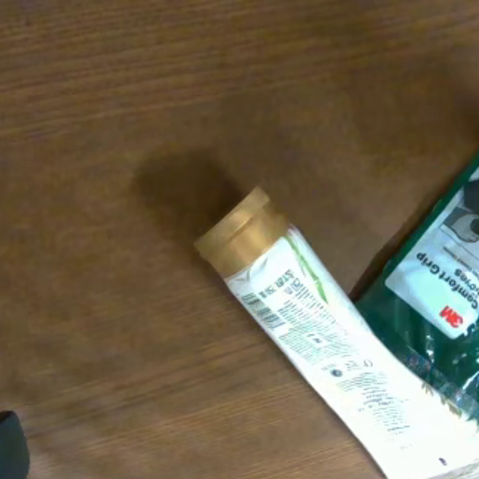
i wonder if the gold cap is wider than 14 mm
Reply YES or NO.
YES

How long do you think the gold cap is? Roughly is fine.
44 mm

